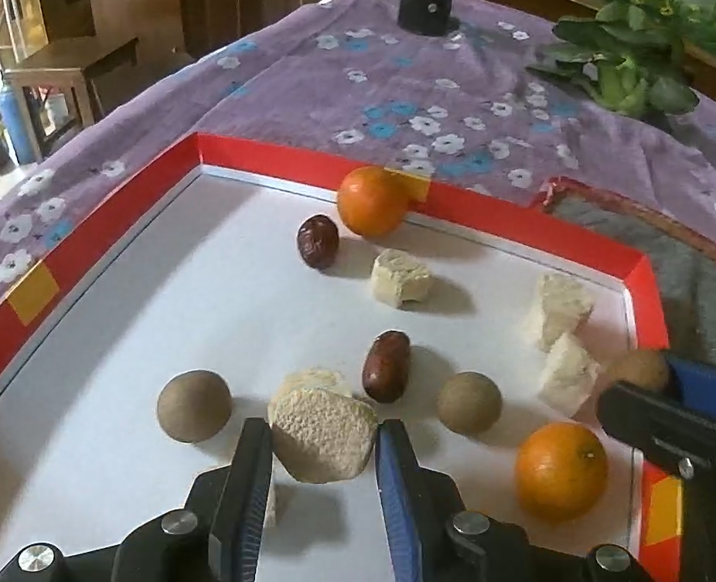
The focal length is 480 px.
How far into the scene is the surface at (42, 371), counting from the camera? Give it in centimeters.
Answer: Estimated at 16.2 centimeters.
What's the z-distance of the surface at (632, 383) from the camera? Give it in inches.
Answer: 4.8 inches, roughly.
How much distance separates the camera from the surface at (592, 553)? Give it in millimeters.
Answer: It's 67 millimeters away.
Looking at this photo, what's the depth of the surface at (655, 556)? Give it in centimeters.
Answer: That's 11.9 centimeters.
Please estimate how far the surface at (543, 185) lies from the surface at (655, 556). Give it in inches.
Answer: That's roughly 9.3 inches.
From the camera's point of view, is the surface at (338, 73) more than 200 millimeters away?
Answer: Yes.
